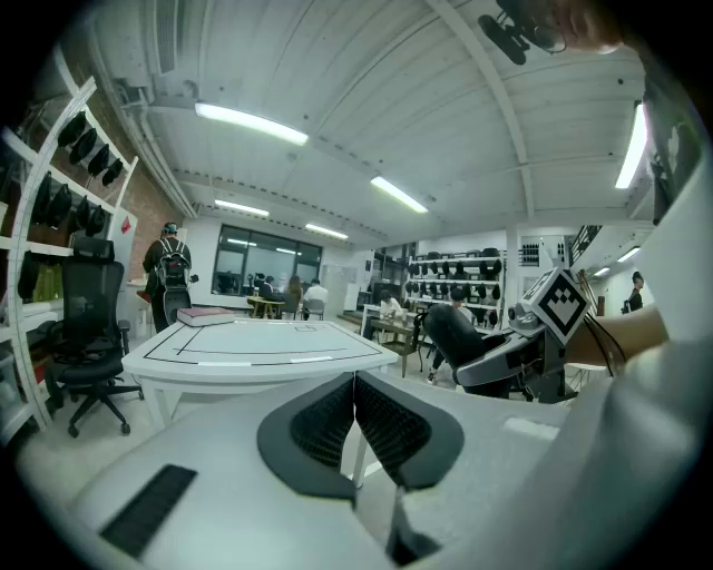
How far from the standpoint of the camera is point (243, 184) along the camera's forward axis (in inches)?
111.03

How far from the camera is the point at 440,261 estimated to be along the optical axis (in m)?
3.189

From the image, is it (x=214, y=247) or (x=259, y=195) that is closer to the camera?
(x=259, y=195)

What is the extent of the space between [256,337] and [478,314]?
122.60 inches

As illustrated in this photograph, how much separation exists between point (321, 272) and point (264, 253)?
1.941 meters

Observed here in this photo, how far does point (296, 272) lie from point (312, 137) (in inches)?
161.72

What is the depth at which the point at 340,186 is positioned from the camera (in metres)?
2.854

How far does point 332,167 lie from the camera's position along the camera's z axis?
2.332 meters

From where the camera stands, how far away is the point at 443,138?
1457mm

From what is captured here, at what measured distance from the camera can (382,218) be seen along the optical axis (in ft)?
13.030

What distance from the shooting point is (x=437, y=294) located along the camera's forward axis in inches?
127.63

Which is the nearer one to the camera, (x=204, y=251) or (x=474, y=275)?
(x=474, y=275)

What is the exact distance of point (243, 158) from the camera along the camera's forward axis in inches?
80.90

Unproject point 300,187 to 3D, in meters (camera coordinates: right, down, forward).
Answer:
(-1.099, -1.940, 2.983)

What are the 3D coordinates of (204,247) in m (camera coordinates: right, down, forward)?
(-4.425, -1.096, 3.894)

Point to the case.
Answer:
(452,331)

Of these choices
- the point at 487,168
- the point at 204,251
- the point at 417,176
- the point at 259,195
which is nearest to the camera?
the point at 487,168

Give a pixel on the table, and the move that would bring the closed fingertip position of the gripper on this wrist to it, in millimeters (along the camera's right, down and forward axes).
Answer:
(257, 354), offset (-293, 150, 320)

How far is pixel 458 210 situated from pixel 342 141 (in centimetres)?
257.0
